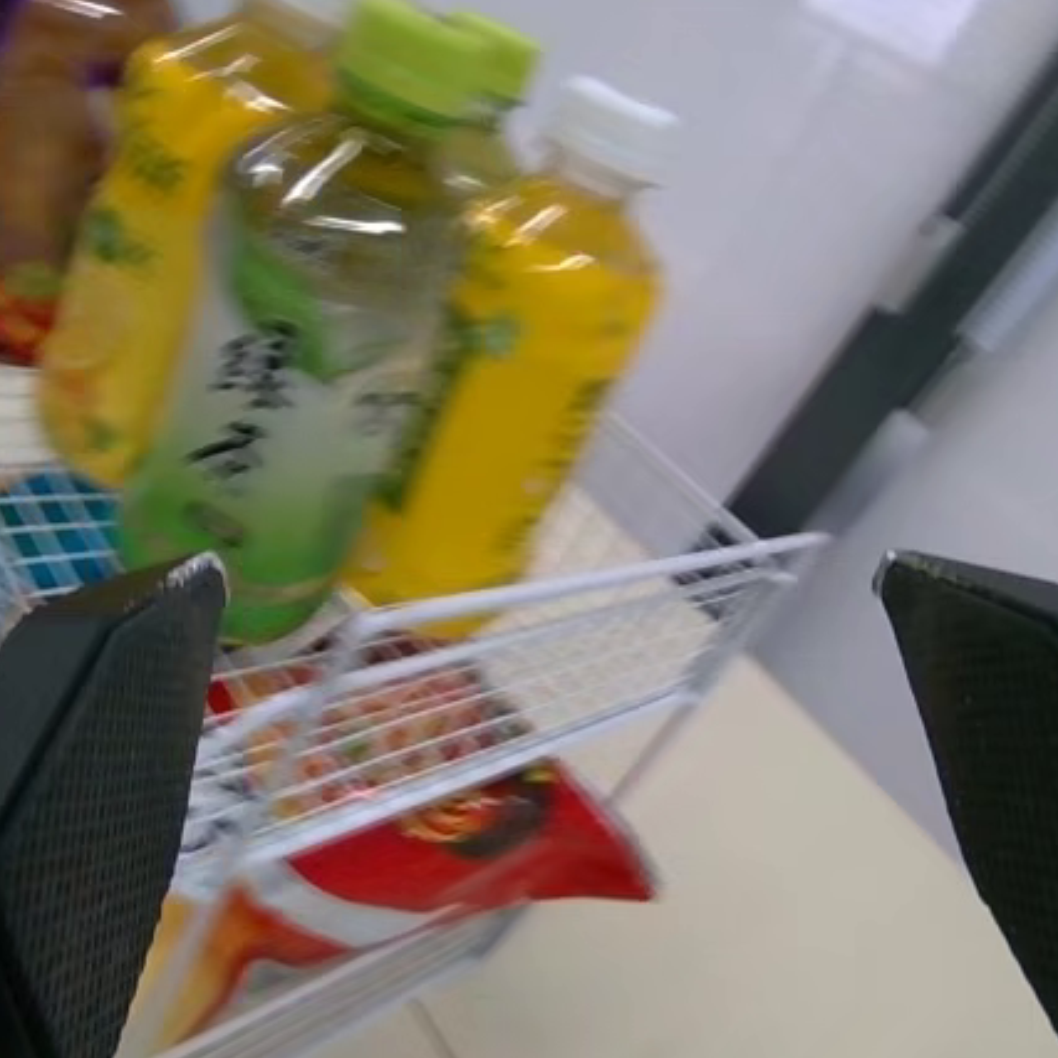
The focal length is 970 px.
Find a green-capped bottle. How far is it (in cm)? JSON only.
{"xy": [335, 241], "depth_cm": 19.9}
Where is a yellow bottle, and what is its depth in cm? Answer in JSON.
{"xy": [556, 301], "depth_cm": 23.3}
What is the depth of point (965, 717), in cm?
8.7
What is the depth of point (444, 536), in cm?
26.1
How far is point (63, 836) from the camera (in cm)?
6.3
